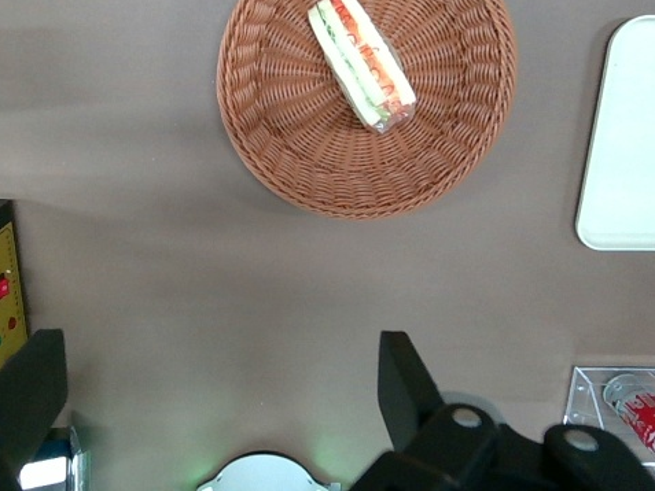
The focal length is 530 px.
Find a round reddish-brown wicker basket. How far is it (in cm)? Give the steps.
Pixel: (276, 107)
Opposite edges: (236, 4), (496, 134)
Span in pixels = √((496 − 236)² + (134 − 4)²) = 291 px
Actual span ≈ 29.0 cm
Distance from the camera = focal length × actual span ÷ span in pixels = 530 × 29.0 ÷ 291 = 52.8 cm
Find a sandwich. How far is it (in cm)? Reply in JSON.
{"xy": [363, 63], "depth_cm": 47.9}
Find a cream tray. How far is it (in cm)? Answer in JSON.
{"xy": [652, 135], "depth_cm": 59.0}
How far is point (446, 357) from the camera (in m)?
0.675
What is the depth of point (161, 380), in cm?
69.2
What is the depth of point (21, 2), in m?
0.562
